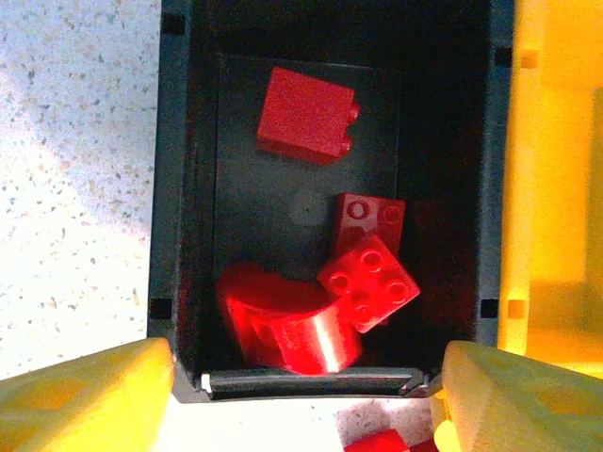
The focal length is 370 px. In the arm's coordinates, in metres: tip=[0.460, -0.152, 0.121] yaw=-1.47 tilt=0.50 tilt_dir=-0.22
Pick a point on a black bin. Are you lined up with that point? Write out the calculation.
Black bin: pixel (170, 188)
Going straight down, the gripper lands at: (287, 318)
Offset right in the image ≈ -0.040 m
Offset up in the image ≈ 0.046 m
Image right, in the arm's axes = (cos(yaw), sin(yaw)) = (cos(-1.47), sin(-1.47)) = (0.101, -0.995)
Image up, in the arm's axes = (-sin(yaw), cos(yaw)) = (0.995, 0.101)
Move = offset right · image right + offset up · image up = -0.040 · (0.101, -0.995) + 0.046 · (0.995, 0.101) = (0.042, 0.044) m
Goal = tip + move = (0.460, -0.152) + (0.042, 0.044) = (0.502, -0.108) m
Distance to move = √(0.042² + 0.044²) = 0.061 m
Lined up (within 0.02 m)? 0.061 ≥ 0.02, so no
